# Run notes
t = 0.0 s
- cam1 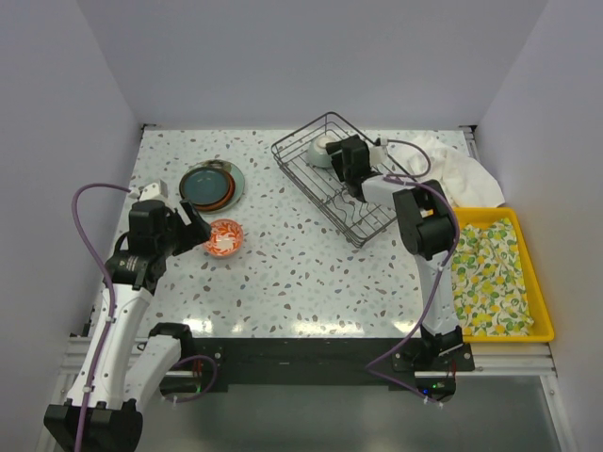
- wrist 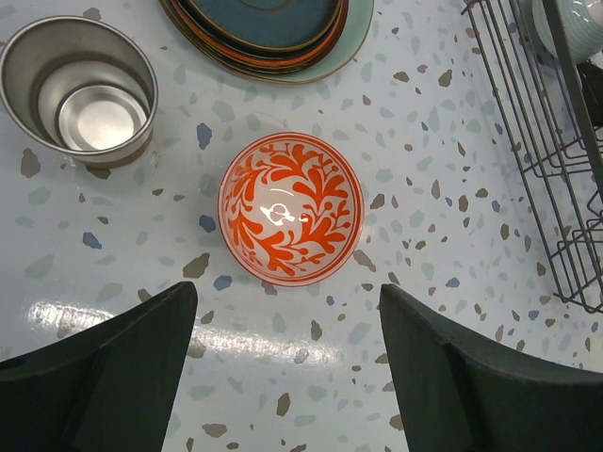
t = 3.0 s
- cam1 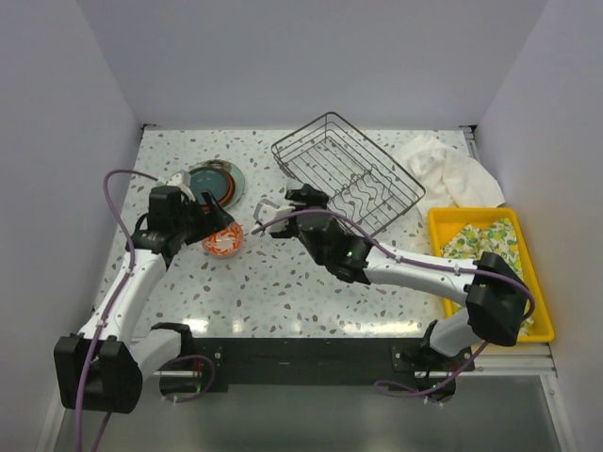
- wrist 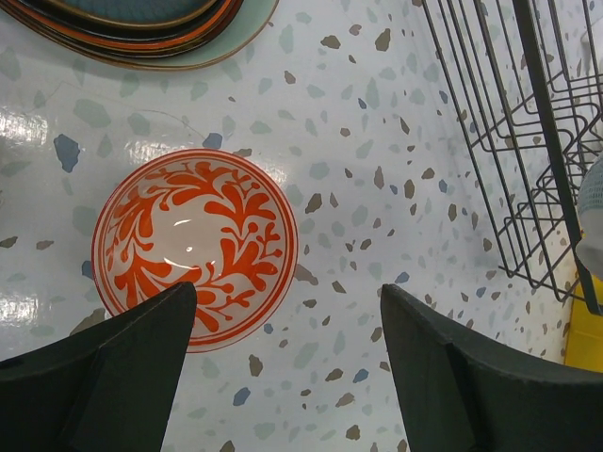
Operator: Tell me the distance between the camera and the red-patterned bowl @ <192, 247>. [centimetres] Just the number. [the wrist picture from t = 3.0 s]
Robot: 24.5
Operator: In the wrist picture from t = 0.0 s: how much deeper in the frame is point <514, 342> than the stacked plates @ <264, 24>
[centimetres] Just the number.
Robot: 15.6
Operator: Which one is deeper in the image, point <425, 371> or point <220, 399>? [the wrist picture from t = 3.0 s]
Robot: point <220, 399>
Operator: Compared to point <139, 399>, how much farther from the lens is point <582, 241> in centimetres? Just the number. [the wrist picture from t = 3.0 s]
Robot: 11.5
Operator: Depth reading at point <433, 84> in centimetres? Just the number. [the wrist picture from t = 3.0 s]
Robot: 36.6
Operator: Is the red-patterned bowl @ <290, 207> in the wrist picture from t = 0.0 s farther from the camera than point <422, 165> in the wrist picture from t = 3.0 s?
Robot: No
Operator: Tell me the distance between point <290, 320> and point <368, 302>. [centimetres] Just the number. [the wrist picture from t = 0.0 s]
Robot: 8.3
